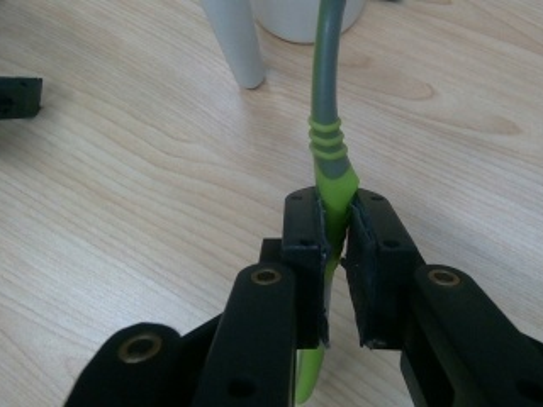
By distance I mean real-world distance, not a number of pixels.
1. Find the distance between the spot at (216, 182) and the spot at (155, 165). Round it. Use a full sentence.
The distance of the spot at (216, 182) from the spot at (155, 165) is about 0.04 metres.
2. Estimate the camera's range to the spot at (265, 204). Round it. Use a full sentence.
The z-distance from the camera to the spot at (265, 204) is 0.20 metres.
3. Please determine how far apart the spot at (472, 263) and the spot at (487, 161) are. Round it. Use a full sentence.
The Euclidean distance from the spot at (472, 263) to the spot at (487, 161) measures 0.06 metres.
4. Is the spot at (472, 263) or is the spot at (80, 44) the farther one from the camera? Use a full sentence.
Between the spot at (472, 263) and the spot at (80, 44), the more distant from the lens is the spot at (80, 44).
